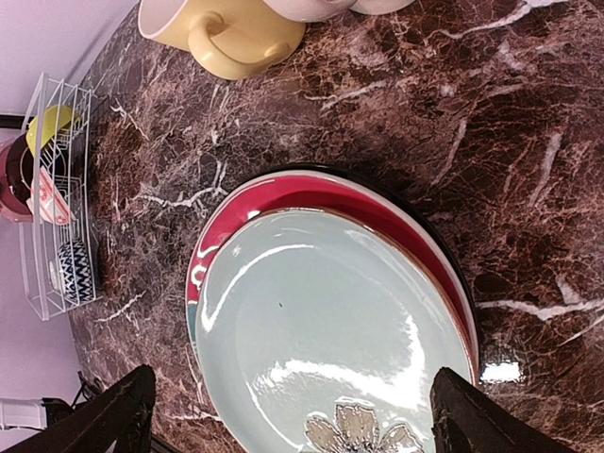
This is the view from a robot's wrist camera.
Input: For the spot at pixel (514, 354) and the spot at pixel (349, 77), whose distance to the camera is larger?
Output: The spot at pixel (349, 77).
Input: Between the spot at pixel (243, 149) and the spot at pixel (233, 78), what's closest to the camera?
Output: The spot at pixel (233, 78).
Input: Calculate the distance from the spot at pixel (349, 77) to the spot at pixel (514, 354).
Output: About 19.6 centimeters.
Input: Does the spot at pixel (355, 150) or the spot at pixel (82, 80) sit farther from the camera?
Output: The spot at pixel (82, 80).
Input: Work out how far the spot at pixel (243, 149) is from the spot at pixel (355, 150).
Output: About 10.1 centimeters.
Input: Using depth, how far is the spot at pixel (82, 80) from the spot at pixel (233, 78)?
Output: About 64.8 centimeters.
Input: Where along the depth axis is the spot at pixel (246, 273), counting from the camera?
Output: About 20.3 centimeters.
